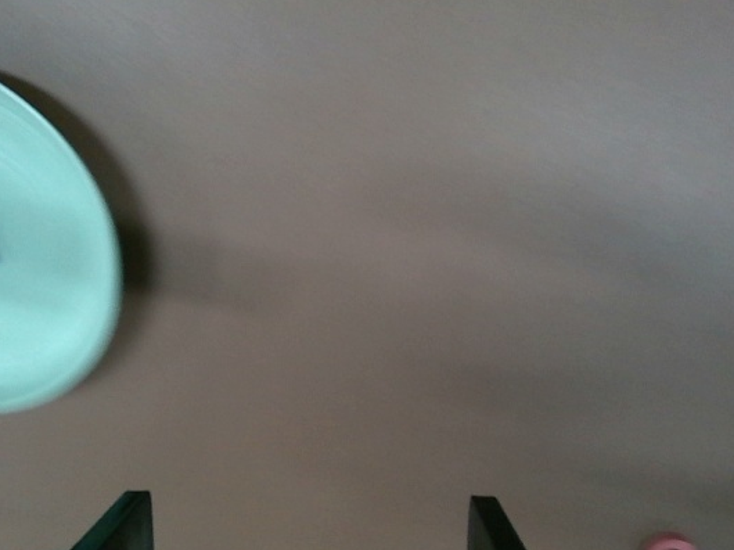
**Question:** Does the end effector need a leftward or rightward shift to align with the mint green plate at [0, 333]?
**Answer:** Left

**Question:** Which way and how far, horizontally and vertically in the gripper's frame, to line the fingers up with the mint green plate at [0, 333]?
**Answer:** Left 7.9in and up 1.5in

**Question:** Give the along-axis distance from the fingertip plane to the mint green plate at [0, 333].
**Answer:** 6.6in

